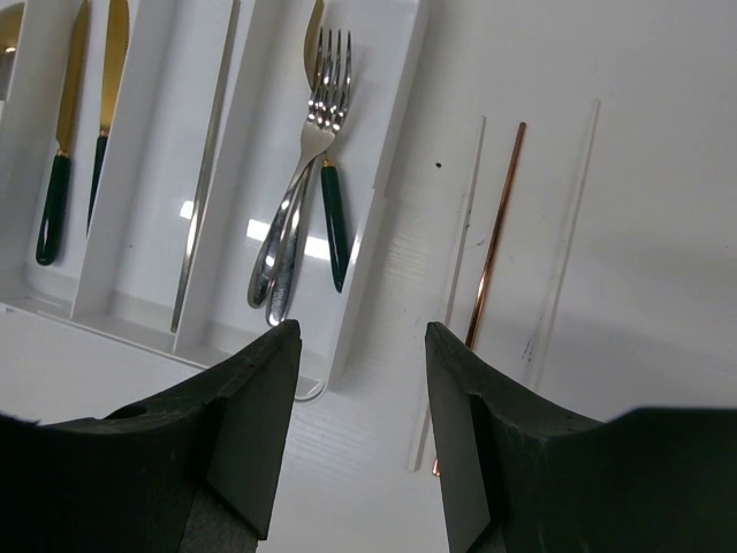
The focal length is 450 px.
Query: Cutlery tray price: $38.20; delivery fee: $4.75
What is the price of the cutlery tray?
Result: The cutlery tray costs $38.20.
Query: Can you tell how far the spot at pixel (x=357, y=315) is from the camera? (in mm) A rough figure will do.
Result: 299
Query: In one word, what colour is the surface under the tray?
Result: White
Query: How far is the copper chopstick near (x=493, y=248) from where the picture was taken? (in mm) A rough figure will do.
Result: 283
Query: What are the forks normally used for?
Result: Eating food
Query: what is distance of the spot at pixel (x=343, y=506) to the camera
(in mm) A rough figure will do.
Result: 305
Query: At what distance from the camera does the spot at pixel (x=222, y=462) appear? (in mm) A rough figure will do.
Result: 78
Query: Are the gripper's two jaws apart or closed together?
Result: Apart
